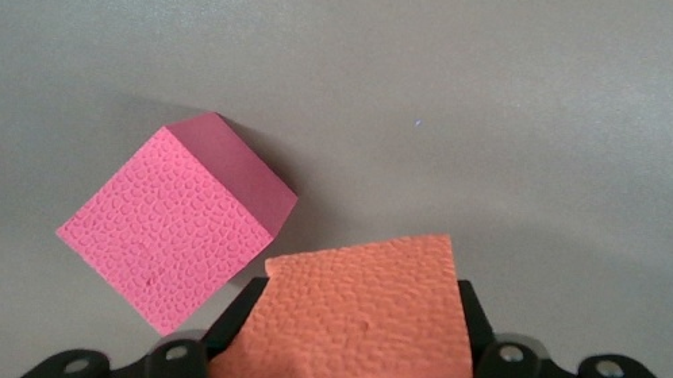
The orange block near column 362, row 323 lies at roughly 11.7 centimeters from the camera.
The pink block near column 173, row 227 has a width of 8.0 centimeters.
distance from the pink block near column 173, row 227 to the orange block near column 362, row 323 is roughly 11.2 centimeters
